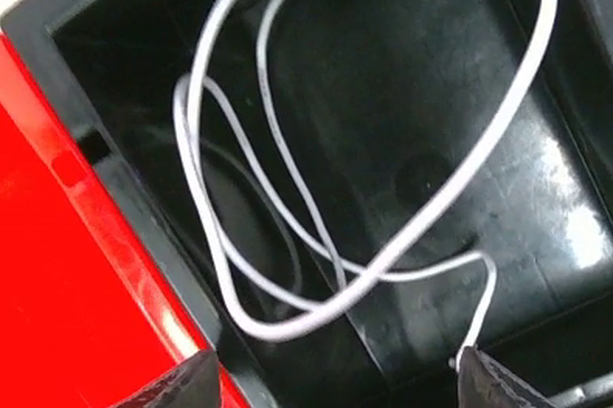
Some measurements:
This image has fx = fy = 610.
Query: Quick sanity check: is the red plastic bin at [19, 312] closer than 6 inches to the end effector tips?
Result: Yes.
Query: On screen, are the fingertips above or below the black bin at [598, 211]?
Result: Below.
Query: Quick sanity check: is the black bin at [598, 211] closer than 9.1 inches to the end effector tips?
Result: Yes.
